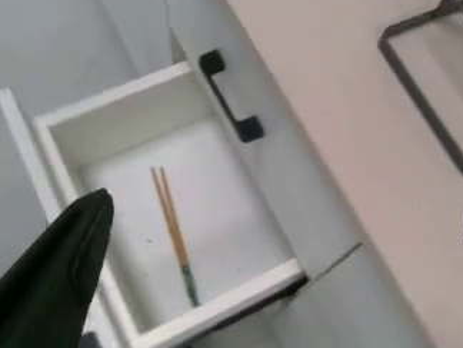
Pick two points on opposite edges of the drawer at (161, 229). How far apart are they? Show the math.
Real span: about 32.9 cm
Endpoints: (95, 96), (211, 328)
Span in pixels = sqrt((211 - 95)^2 + (328 - 96)^2) = 259 px
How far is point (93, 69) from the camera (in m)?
1.129
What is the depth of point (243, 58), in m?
0.401
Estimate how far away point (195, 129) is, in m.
0.737
